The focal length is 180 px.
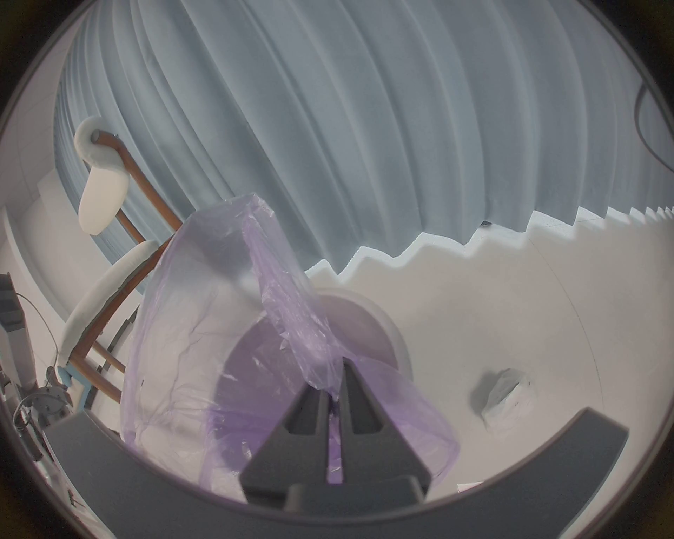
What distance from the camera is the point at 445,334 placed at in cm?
32.7

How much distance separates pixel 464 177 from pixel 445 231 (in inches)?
7.08

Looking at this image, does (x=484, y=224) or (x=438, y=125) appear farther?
(x=484, y=224)

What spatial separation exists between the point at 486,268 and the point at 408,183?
0.296m

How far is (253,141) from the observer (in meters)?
0.416

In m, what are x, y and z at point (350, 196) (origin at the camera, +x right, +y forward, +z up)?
(0.039, 0.486, 0.209)

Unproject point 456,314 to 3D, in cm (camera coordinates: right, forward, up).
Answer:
(26.1, 34.6, -9.6)

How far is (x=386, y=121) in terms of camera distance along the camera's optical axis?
0.326 m

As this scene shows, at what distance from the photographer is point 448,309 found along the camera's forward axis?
362 mm

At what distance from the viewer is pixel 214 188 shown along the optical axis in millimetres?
521

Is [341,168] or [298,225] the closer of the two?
[341,168]

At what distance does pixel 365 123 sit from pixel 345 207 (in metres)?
0.249

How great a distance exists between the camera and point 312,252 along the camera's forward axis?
650 mm

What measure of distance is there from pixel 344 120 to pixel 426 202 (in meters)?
0.301

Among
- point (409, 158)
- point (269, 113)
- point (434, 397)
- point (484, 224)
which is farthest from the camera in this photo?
point (484, 224)

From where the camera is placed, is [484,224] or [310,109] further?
[484,224]

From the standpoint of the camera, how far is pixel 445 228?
465 millimetres

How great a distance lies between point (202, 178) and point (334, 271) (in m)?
0.560

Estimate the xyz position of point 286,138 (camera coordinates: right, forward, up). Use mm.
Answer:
(-118, 361, 313)

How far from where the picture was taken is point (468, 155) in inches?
11.53

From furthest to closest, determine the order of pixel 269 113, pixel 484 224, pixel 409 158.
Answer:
pixel 484 224 > pixel 409 158 > pixel 269 113

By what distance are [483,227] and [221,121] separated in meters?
0.842

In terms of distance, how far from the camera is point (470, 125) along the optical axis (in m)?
0.253
